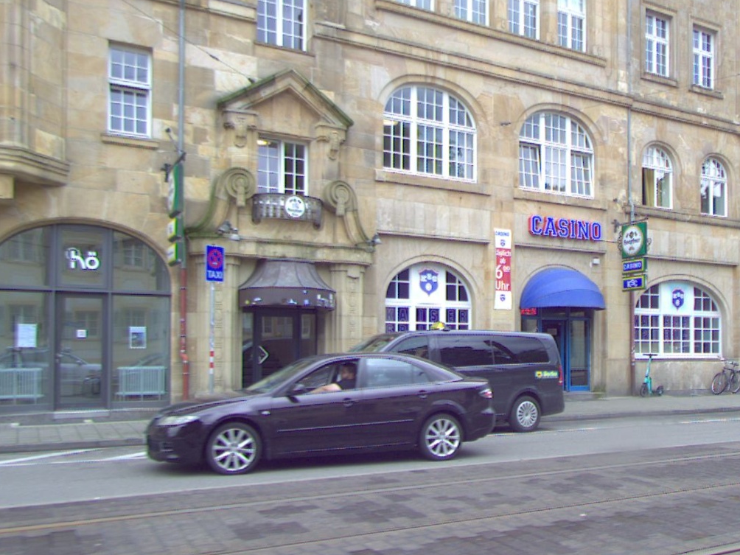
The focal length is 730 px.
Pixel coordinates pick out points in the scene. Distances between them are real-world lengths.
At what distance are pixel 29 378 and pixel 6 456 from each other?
522cm

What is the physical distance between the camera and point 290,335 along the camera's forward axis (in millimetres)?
17122

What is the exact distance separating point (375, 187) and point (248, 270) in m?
3.79

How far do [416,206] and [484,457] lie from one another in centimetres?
1055

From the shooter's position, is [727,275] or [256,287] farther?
[727,275]

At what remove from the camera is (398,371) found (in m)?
10.8

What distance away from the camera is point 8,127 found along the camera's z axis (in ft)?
45.7

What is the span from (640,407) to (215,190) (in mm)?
10983

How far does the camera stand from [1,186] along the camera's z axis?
1392 cm

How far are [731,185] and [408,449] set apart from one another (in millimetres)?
18619

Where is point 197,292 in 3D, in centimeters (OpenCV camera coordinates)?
(-359, 33, 1569)

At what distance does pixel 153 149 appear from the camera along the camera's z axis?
15724mm

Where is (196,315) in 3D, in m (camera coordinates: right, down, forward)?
(-3.59, 0.78, 15.62)

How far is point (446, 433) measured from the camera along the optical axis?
9.49m

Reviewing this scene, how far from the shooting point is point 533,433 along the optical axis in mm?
11668

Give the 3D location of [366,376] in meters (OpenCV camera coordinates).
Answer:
(-0.03, 1.25, 9.59)

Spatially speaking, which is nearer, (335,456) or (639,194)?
(335,456)

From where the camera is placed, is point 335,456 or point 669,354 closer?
point 335,456

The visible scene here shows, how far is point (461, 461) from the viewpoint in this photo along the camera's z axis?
817 cm

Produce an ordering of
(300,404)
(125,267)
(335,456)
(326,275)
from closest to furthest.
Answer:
(300,404) → (335,456) → (326,275) → (125,267)

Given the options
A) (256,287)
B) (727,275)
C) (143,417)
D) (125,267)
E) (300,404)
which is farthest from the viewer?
(727,275)

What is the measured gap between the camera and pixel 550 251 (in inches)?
790

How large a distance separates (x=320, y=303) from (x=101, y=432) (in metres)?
6.06
